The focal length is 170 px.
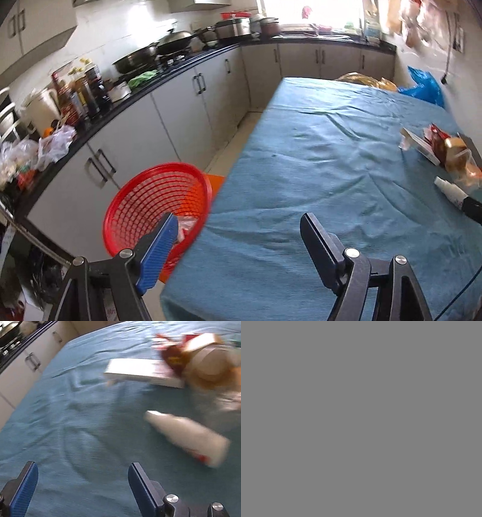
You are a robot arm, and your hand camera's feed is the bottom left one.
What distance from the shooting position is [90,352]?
0.44 meters

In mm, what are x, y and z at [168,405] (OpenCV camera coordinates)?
(65, -18, 220)

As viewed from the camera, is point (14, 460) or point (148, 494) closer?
point (148, 494)

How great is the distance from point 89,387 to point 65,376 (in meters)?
0.12

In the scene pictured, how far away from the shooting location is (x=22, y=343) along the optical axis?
102.9cm

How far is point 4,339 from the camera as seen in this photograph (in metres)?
1.07

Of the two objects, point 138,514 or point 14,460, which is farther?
point 14,460

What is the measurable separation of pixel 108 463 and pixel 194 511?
0.13 m

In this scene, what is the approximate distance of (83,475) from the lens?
7.62 inches

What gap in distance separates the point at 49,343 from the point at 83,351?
1.05 meters

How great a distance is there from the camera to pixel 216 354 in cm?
15.8

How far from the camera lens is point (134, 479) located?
102 mm

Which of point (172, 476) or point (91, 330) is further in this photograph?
point (91, 330)

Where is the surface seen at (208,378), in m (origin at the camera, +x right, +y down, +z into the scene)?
(0.115, -0.050, 0.189)

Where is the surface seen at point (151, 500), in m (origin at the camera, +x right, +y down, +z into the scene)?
(0.018, 0.042, 0.079)

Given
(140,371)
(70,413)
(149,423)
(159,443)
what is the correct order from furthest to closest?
(70,413)
(140,371)
(149,423)
(159,443)

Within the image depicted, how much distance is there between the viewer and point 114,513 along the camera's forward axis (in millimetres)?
149

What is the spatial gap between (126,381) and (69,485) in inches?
7.55

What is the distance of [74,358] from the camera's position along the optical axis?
46.2 cm

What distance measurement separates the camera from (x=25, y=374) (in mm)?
1052

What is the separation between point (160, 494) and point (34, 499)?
186 mm

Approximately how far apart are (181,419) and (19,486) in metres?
0.15

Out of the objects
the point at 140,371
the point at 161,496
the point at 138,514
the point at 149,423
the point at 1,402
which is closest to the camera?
the point at 161,496
